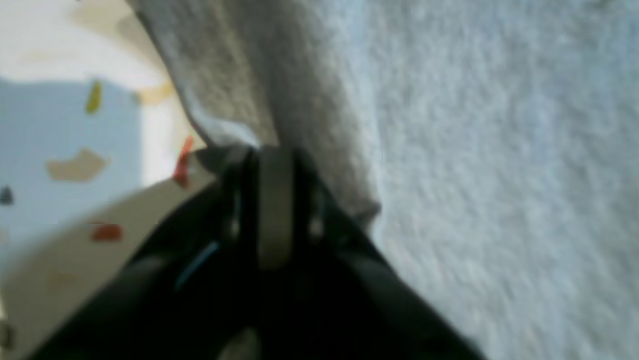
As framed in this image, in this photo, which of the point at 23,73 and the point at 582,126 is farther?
the point at 582,126

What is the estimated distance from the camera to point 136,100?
0.13 metres

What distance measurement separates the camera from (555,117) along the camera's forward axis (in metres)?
0.17

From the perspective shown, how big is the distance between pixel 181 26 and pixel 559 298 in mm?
155

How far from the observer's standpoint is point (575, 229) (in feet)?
0.54

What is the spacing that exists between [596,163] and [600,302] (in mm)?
51

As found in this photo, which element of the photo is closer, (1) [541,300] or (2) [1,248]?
(2) [1,248]

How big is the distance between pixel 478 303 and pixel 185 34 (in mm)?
128

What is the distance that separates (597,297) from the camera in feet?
0.52

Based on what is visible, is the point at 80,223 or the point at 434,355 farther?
the point at 80,223

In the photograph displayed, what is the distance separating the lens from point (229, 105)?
13.0 cm

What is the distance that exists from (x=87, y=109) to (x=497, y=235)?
0.14 m

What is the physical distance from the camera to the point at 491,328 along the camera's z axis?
145 mm

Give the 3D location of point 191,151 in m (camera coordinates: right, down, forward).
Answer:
(-0.040, -0.009, 0.128)

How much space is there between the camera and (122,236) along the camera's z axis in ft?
0.39

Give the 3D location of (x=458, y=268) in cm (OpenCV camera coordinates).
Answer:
(4.5, 3.0, 14.5)

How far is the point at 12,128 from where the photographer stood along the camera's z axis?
0.383 ft
